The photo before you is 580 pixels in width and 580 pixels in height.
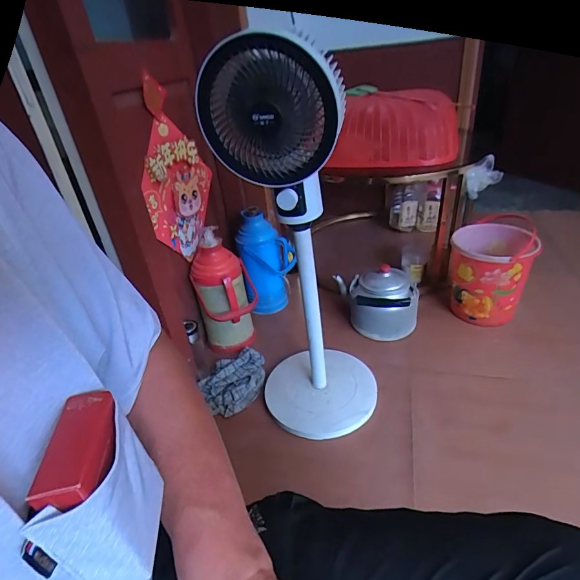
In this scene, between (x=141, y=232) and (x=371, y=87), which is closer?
(x=141, y=232)

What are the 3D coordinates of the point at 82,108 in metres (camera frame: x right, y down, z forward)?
(-0.358, -0.314, 0.661)

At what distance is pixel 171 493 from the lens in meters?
0.263

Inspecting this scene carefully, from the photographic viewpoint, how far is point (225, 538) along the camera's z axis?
0.249m

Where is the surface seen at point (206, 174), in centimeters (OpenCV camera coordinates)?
(-25.2, -34.9, 115.2)

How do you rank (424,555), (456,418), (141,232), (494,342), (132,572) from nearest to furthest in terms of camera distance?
1. (132,572)
2. (424,555)
3. (141,232)
4. (456,418)
5. (494,342)

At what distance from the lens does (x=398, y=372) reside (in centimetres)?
110.3

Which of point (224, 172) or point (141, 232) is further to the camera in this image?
point (224, 172)

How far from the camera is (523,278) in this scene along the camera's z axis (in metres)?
1.138

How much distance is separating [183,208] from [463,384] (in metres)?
0.913

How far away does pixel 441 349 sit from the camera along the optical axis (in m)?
1.161

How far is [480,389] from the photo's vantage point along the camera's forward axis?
1.023m

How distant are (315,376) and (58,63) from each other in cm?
82.7

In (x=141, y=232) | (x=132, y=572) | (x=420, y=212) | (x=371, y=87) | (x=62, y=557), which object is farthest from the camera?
(x=420, y=212)

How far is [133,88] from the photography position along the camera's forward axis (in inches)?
34.01

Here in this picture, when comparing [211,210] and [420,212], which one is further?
[420,212]

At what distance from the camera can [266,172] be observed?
63.0 cm

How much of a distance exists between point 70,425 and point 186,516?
11.0cm

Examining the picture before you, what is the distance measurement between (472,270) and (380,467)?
0.627m

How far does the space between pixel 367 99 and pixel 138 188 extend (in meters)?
0.798

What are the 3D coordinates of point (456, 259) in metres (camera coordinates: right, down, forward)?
(0.526, -0.095, 1.211)

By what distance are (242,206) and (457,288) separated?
739 mm

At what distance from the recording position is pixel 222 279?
106.1cm
